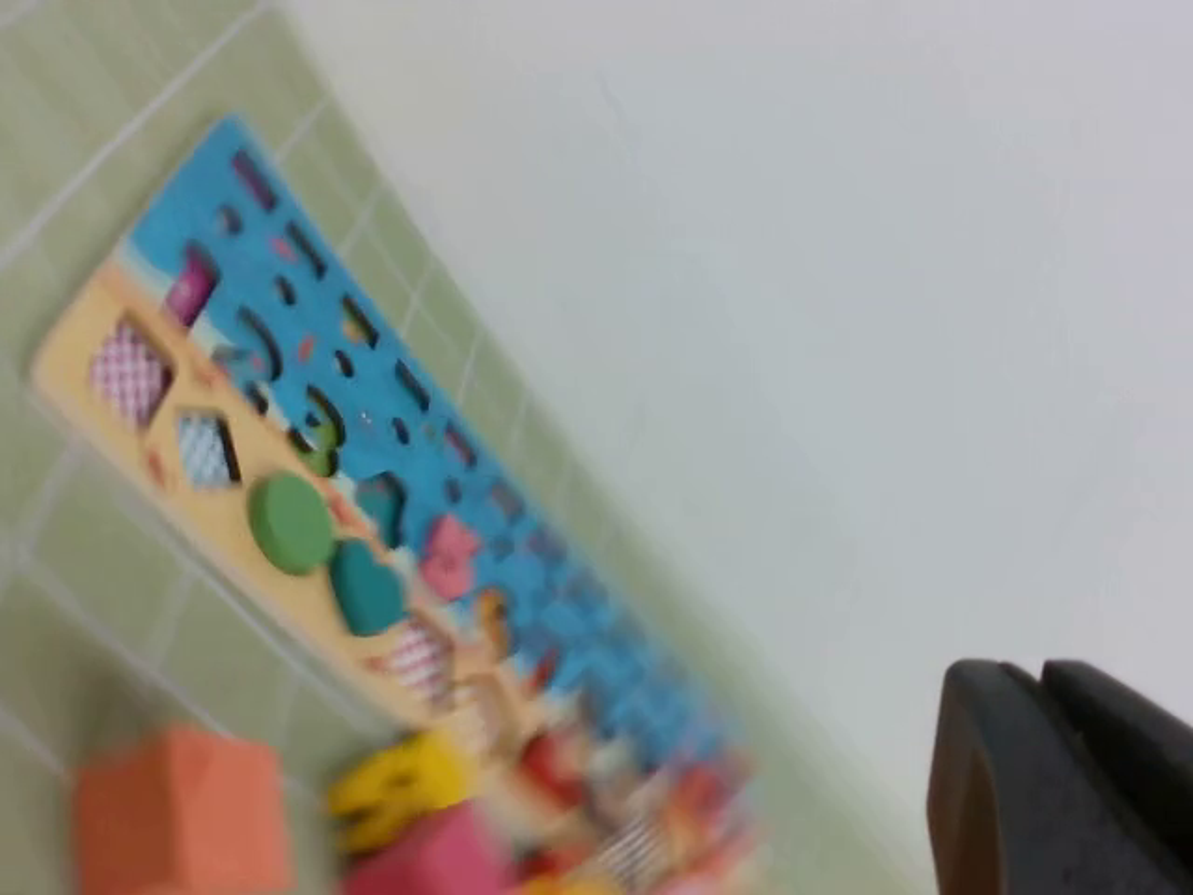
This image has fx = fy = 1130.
In reality, the chunky yellow block near (416, 778) is 0.023 m wide.
Of the orange block near (179, 815) and the pink block near (450, 856), the more remote from the camera is the pink block.
